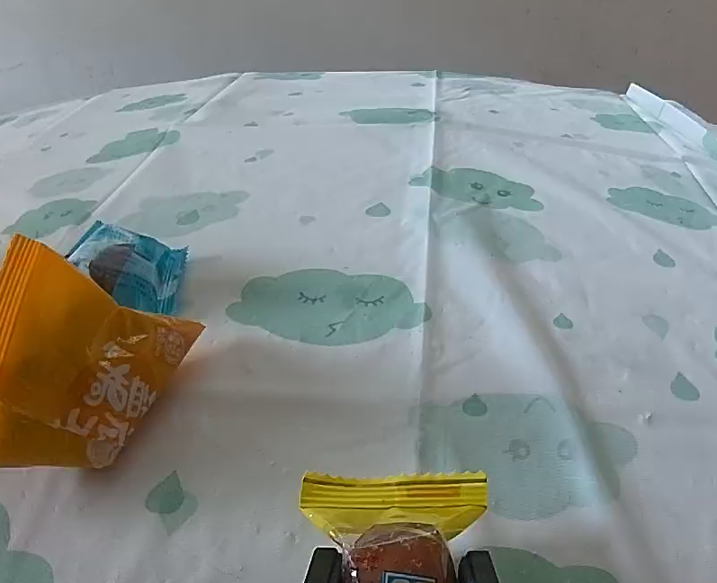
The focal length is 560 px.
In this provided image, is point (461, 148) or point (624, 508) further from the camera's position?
point (461, 148)

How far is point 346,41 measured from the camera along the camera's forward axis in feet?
3.486

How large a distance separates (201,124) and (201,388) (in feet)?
0.879

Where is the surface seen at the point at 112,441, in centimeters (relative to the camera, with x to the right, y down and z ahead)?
(-7.1, 3.9, 14.4)

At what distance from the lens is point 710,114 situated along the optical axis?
966 mm

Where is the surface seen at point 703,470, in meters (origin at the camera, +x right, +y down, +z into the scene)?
(0.104, 0.049, 0.137)

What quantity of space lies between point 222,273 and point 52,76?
1324 millimetres

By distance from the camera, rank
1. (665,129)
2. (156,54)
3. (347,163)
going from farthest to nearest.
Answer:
(156,54) → (665,129) → (347,163)

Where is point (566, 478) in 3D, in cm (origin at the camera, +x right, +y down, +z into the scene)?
(5.7, 5.0, 13.8)

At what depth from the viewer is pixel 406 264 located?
22.2 cm

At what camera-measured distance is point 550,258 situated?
0.226m

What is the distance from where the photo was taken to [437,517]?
109 mm

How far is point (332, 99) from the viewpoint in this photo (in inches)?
16.15

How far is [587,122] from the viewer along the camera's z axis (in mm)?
380

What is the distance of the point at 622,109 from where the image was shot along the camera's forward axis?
1.383 feet

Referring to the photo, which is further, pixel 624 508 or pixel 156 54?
pixel 156 54

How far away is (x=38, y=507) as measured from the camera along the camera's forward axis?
0.136m

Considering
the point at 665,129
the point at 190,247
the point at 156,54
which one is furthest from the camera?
the point at 156,54

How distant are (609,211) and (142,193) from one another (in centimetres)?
24.8

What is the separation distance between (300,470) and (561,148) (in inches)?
10.75

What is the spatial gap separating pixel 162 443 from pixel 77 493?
3.0cm

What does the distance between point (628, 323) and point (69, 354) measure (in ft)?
0.619

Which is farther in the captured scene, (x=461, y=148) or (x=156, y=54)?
(x=156, y=54)
